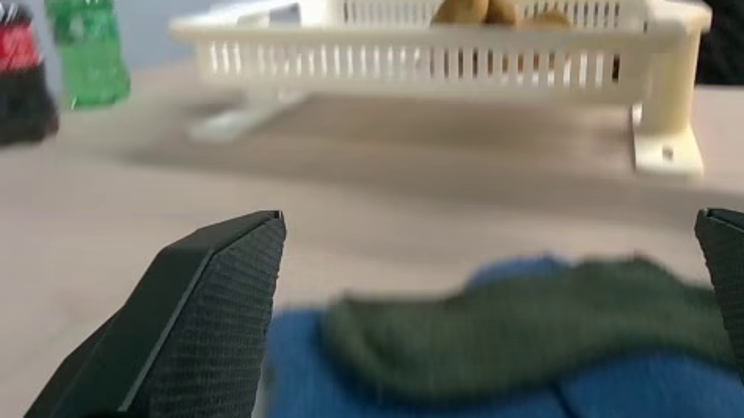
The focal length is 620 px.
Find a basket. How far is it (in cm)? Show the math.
Location: (364, 41)
Edges: (195, 46), (693, 83)
Size in pixels = √((693 − 195)² + (83 − 46)²) = 499 px
Real size ≈ 35.3 cm
Distance from the camera = focal length × real size ÷ size in pixels = 620 × 35.3 ÷ 499 = 43.9 cm
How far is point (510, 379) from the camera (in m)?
0.185
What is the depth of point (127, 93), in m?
0.579
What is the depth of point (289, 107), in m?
0.514
